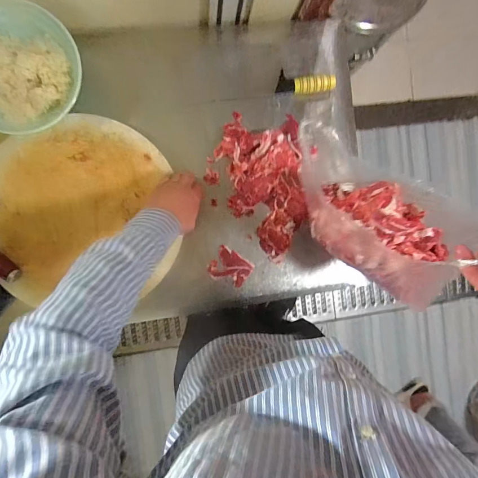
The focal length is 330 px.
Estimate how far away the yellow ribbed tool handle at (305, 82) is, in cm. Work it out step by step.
Endpoints: (277, 80), (335, 87)
True size ≈ 12.4 cm
Apparent size = √((335 - 277)² + (87 - 80)²) = 58 px
Distance from the camera = focal length · true size / apparent size = 330 · 12.4 / 58 = 70.6 cm
